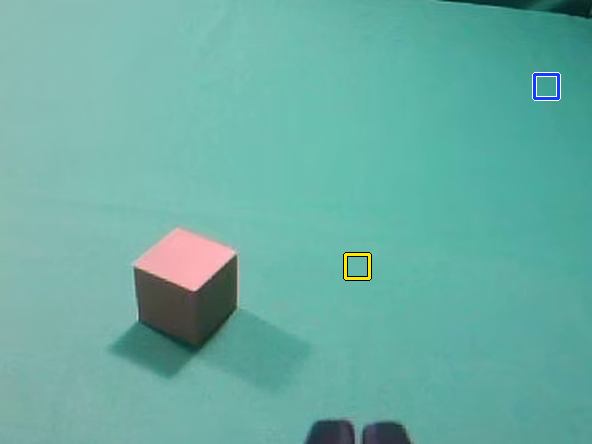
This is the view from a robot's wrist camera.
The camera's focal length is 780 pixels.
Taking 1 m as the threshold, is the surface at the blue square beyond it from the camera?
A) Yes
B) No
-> B) No
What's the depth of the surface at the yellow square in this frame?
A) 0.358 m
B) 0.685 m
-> A) 0.358 m
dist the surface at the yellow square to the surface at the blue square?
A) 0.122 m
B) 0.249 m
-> B) 0.249 m
